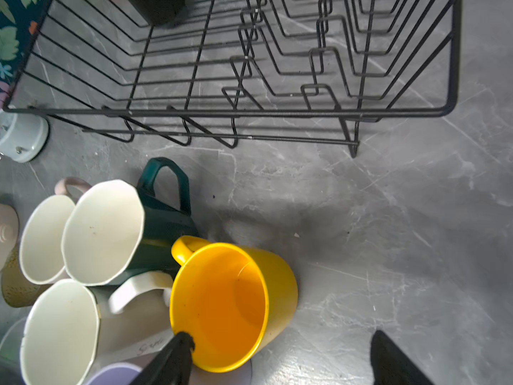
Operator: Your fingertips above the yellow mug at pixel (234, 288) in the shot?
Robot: no
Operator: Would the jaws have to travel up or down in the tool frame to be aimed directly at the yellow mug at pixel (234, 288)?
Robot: down
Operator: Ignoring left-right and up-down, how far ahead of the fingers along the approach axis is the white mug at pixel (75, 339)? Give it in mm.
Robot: 83 mm
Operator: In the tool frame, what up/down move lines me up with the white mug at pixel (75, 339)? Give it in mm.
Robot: 112 mm down
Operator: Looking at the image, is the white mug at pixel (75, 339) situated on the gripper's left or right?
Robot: left
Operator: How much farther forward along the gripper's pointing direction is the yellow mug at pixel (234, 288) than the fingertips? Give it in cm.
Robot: 13.3 cm
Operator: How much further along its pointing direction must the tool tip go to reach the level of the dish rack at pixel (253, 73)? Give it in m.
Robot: 0.307 m
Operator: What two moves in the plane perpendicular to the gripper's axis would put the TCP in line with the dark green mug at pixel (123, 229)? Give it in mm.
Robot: 156 mm to the left, then 43 mm down
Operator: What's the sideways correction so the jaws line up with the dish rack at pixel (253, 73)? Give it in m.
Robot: 0.029 m to the left
